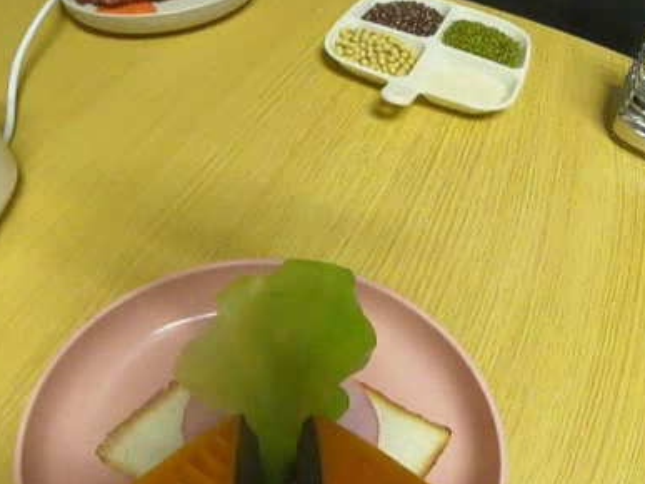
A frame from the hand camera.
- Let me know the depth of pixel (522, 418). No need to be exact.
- 10 inches
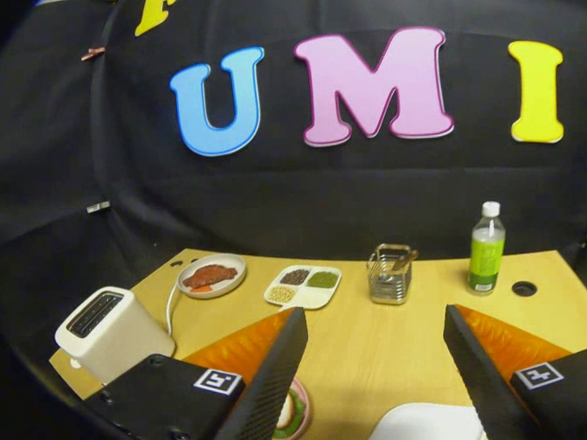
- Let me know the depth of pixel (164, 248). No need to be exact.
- 44 inches
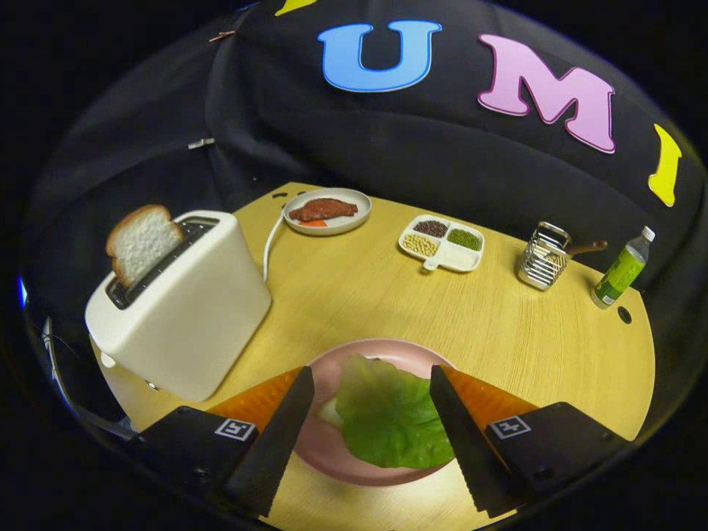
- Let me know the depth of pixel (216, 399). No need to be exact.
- 9 inches
